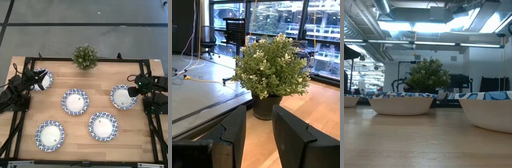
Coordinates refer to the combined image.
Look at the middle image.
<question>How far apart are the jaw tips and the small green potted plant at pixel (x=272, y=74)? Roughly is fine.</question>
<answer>~23 cm.</answer>
